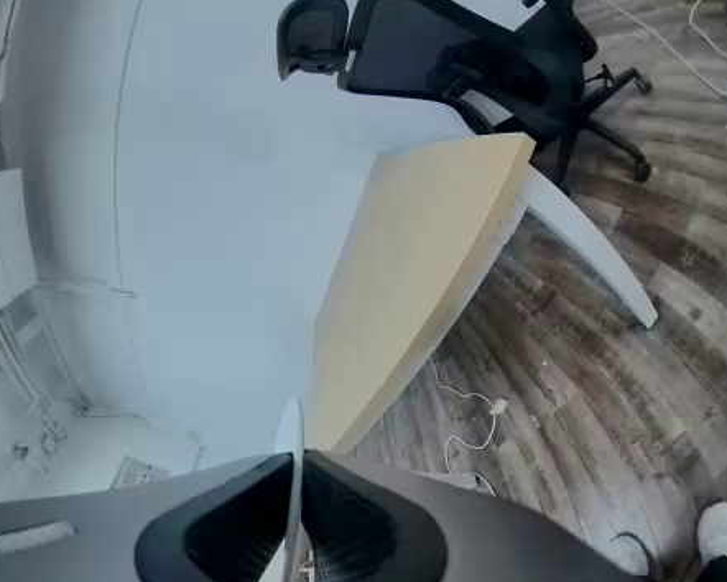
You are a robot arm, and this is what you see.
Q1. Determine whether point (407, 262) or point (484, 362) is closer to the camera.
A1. Point (407, 262)

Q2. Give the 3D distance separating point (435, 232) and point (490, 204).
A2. 14.0 centimeters

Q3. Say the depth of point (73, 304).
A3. 116.4 centimeters

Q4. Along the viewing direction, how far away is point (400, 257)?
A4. 59.0 centimeters

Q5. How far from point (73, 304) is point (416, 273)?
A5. 247.3 centimeters

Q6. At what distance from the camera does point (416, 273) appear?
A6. 49.2 centimeters

